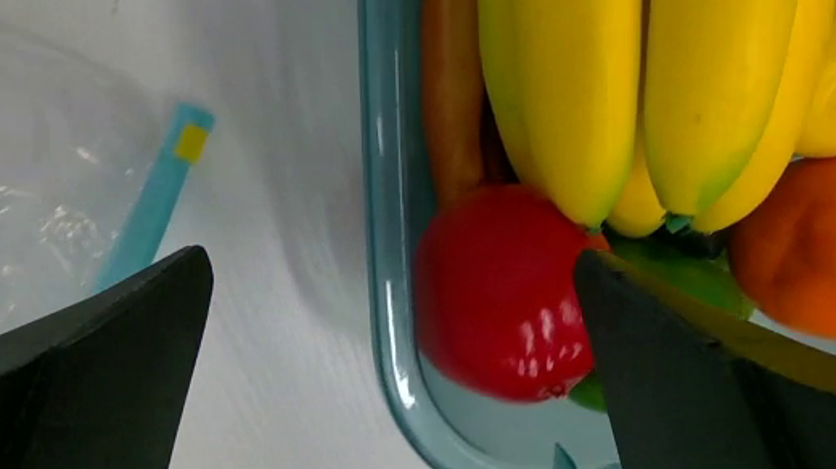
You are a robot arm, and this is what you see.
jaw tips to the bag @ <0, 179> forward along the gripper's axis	7 cm
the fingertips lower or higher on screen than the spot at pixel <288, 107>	Lower
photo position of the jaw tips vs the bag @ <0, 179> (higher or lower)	Lower
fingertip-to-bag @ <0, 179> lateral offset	Left by 15 cm
